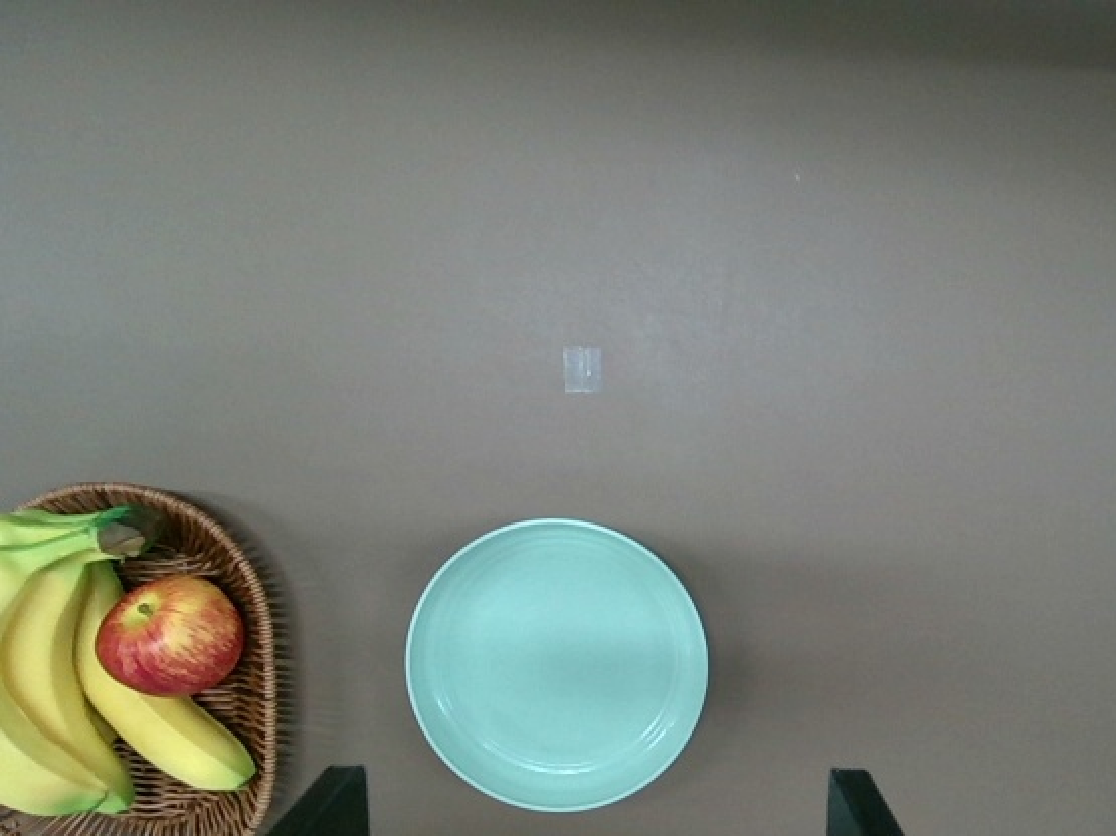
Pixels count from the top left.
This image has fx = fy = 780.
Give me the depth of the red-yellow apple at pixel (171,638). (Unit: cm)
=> 46.2 centimetres
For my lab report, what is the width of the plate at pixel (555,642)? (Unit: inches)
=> 7.8 inches
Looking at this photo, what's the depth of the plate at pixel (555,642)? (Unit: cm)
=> 52.6 centimetres
